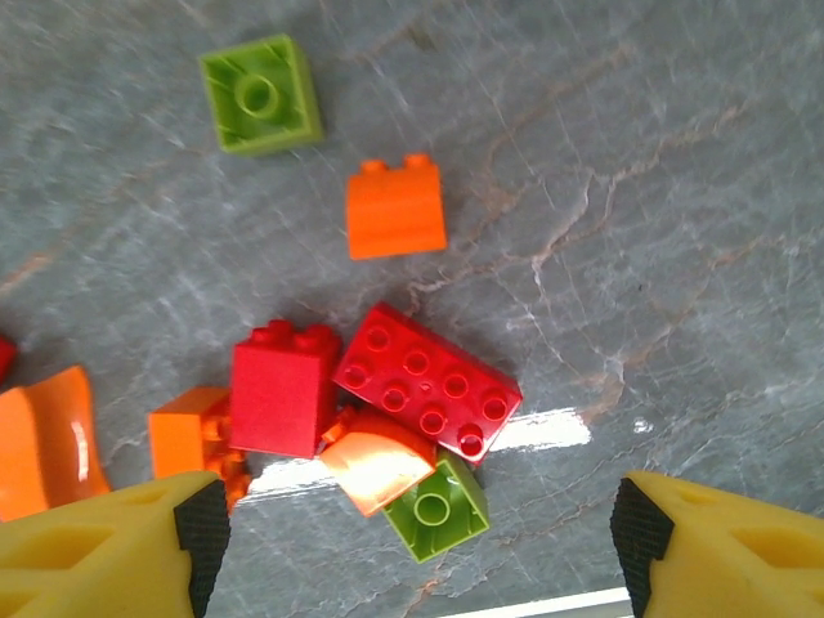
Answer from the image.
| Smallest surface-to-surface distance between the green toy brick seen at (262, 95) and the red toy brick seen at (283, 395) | 60 mm |
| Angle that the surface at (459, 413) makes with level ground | 2 deg |
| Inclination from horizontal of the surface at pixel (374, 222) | 17 deg |
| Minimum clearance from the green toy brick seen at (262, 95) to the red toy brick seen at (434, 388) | 61 mm |
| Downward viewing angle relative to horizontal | 79 deg |
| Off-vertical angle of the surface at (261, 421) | 87 deg |
